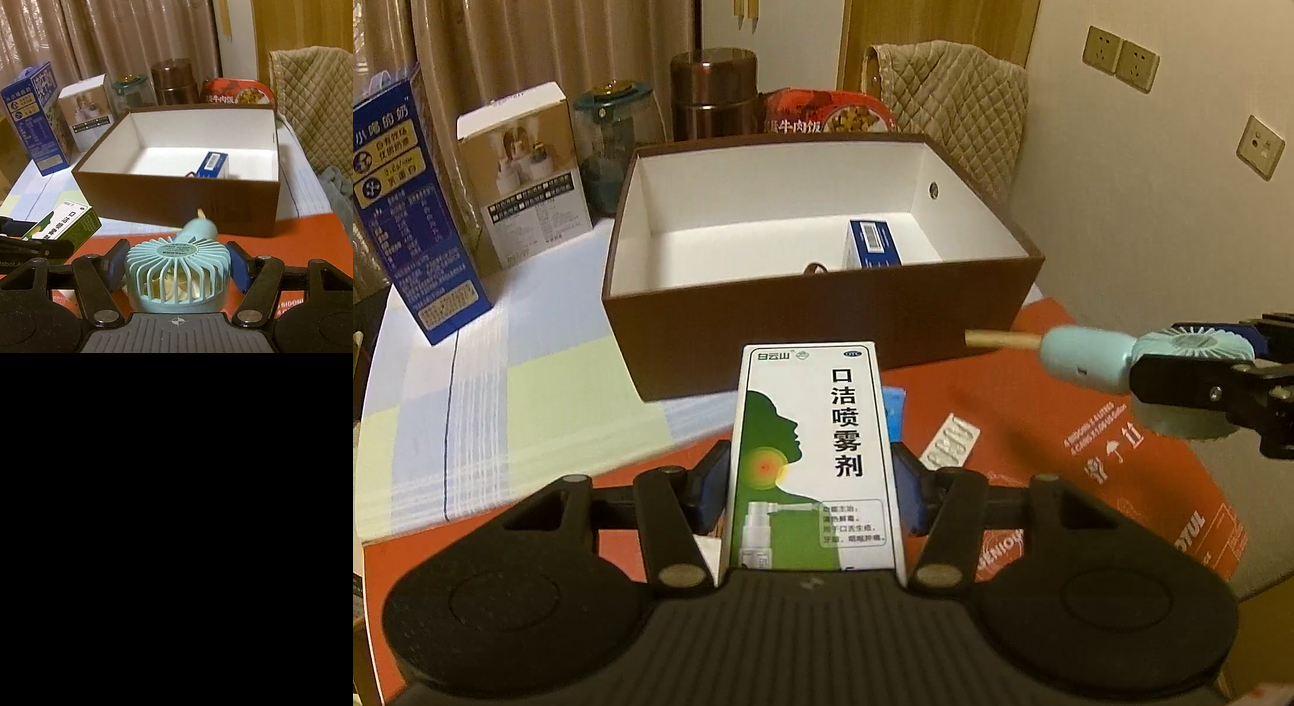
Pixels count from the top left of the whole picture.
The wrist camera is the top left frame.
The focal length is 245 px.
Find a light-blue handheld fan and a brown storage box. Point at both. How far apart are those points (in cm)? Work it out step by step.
Light-blue handheld fan: pixel (178, 275), depth ~ 10.9 cm
Brown storage box: pixel (178, 203), depth ~ 36.7 cm
Offset across the image ~ 1.7 cm
Depth offset = 36.7 - 10.9 = 25.8 cm
Straight-line distance = sqrt(offset across the image**2 + depth offset**2) = sqrt(1.7**2 + 25.8**2) = 25.9 cm
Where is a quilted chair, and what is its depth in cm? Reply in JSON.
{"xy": [326, 101], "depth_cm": 60.9}
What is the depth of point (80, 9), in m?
1.092
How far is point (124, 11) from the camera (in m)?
1.156
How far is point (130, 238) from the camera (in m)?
0.422
